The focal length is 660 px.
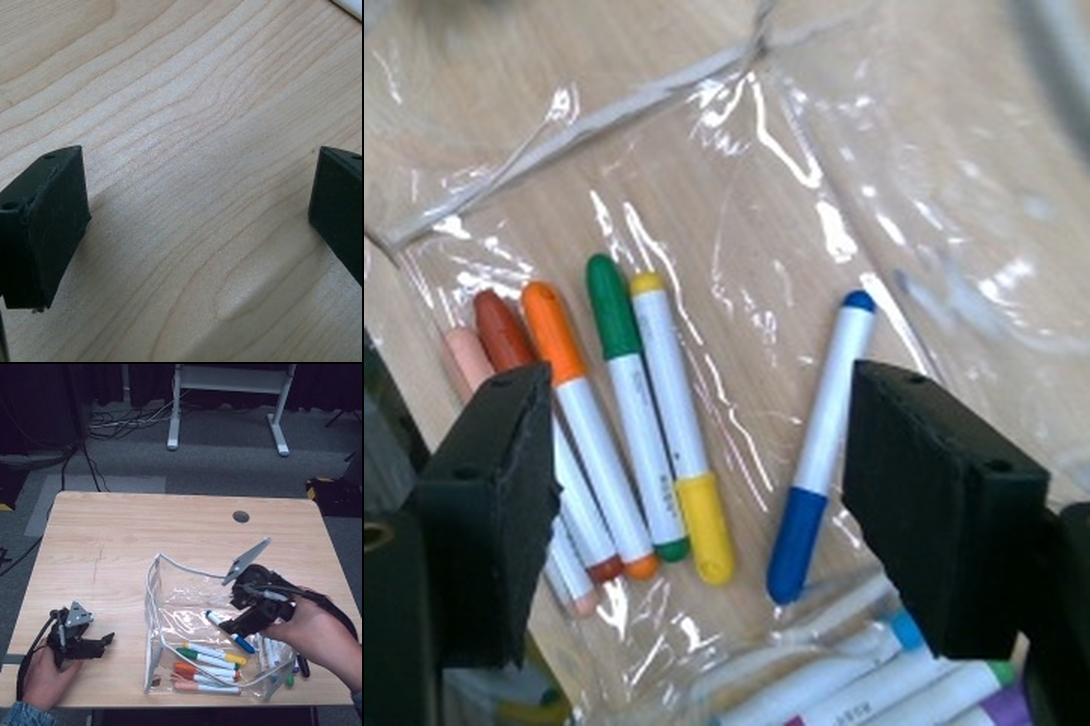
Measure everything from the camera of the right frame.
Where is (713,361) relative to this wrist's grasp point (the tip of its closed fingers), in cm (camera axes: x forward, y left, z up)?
(18.3, 0.2, 0.7)

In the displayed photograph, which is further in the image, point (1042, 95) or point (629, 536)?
point (1042, 95)

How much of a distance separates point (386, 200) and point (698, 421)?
6.90 inches

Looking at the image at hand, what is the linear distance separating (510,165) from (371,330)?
9.9 centimetres

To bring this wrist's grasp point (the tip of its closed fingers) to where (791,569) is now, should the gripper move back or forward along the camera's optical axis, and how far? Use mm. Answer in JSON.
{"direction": "forward", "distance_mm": 162}

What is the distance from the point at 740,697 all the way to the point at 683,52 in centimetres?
29.0

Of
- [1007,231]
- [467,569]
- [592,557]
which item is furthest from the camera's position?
[1007,231]

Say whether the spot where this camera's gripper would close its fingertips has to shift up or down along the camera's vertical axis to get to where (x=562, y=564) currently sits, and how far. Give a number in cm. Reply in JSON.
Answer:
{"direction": "down", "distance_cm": 7.7}

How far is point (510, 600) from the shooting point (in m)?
0.071

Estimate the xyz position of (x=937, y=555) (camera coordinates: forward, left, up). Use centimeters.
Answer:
(8.0, -2.4, -2.3)

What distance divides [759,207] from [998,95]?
125 millimetres

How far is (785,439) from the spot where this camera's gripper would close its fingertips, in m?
0.187

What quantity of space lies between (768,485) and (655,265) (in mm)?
110

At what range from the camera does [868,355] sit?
30.3 cm

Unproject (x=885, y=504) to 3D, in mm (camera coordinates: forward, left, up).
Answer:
(94, -22, -20)

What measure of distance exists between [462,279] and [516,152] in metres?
0.064

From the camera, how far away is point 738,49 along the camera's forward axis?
31.0cm

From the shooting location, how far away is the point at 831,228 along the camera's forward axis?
308 mm

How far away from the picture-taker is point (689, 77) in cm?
30.5

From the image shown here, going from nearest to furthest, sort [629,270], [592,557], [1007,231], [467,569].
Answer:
[467,569] → [592,557] → [629,270] → [1007,231]

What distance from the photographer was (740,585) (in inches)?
11.29

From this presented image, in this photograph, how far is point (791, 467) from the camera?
0.966ft

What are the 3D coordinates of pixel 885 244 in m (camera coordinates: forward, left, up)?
(0.310, -0.071, 0.054)

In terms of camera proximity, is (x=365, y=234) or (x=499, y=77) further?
(x=499, y=77)

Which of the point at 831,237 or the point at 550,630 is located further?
the point at 831,237

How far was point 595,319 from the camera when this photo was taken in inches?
11.46

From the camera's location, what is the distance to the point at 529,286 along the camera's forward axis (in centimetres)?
27.8
